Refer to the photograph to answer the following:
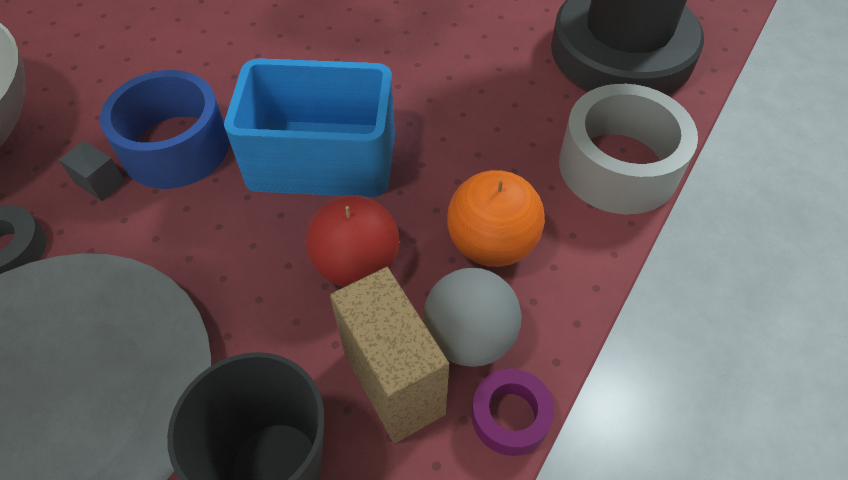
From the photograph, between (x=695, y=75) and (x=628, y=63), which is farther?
(x=695, y=75)

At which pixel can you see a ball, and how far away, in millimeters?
[472,316], 418 millimeters

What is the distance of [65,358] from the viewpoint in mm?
467

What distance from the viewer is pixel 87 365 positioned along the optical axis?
1.522 ft

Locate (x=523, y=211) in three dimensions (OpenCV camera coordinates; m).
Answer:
(0.070, -0.020, 0.466)

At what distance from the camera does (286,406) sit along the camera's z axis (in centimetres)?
41.8

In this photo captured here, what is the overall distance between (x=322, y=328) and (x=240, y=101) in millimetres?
191

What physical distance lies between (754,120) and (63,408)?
1.834 metres

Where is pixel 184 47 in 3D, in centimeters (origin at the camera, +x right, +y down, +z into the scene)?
(-23.8, -19.2, 65.8)

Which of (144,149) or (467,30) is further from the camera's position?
(467,30)

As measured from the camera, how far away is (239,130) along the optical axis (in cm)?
50.1

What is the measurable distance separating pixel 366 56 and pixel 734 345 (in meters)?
1.146

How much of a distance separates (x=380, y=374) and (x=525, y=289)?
170 millimetres

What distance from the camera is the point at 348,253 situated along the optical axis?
45.6 cm

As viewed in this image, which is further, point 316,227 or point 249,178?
point 249,178

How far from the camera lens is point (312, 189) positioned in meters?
0.548

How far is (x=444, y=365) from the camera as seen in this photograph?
0.374m

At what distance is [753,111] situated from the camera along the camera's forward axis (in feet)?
5.994
